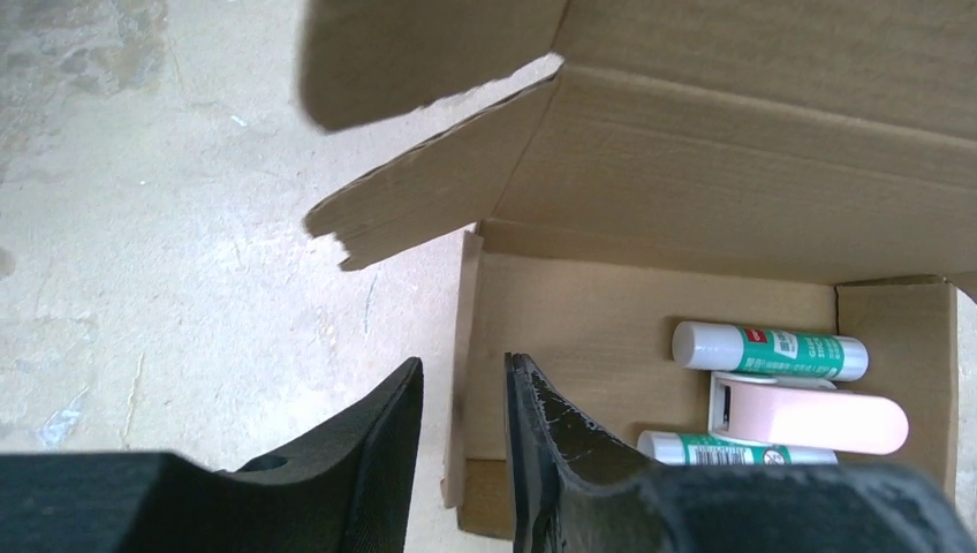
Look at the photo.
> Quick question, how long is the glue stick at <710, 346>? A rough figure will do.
It's about 8 cm long.
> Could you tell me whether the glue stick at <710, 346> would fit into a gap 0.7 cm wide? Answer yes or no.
No.
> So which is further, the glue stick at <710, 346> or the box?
The glue stick, it's more distant.
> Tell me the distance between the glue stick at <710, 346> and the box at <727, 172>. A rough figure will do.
Roughly 11 cm in a straight line.
